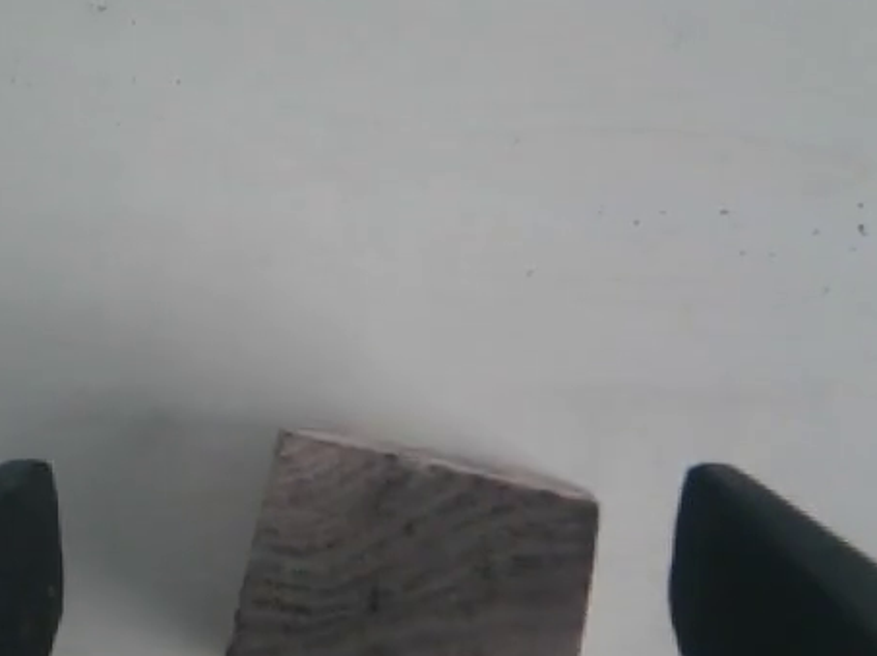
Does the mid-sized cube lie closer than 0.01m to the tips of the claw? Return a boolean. false
